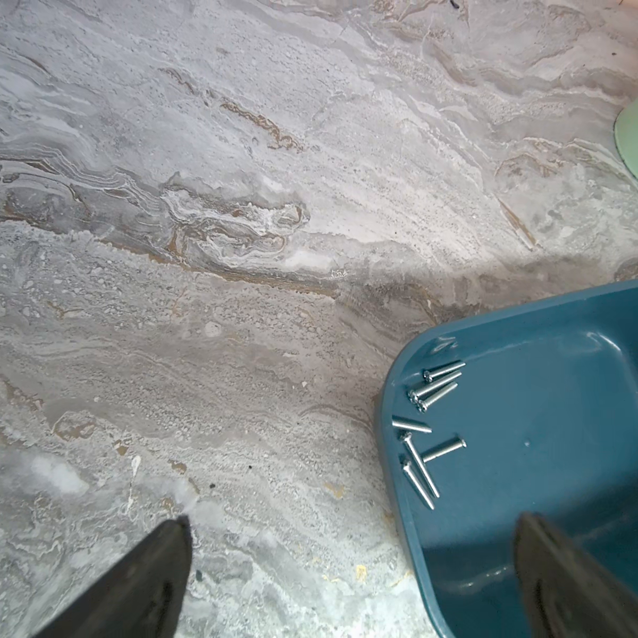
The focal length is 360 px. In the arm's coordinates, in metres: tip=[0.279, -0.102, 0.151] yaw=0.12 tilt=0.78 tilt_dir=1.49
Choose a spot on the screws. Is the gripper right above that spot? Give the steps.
Screws: at (445, 450)
Going straight down, the gripper lands at: (310, 477)
Error right in the image ≈ 0.090 m
Error up in the image ≈ 0.014 m
Image right, in the arm's axes = (cos(yaw), sin(yaw)) = (cos(0.12), sin(0.12)) = (0.993, 0.120)
Image up, in the arm's axes = (-sin(yaw), cos(yaw)) = (-0.120, 0.993)
Move = error right · image right + error up · image up = 0.090 · (0.993, 0.120) + 0.014 · (-0.120, 0.993) = (0.088, 0.025) m
Goal = tip + move = (0.279, -0.102) + (0.088, 0.025) = (0.367, -0.077) m
Length of the move = √(0.088² + 0.025²) = 0.091 m
Lined up (within 0.02 m)? 0.091 ≥ 0.02, so no
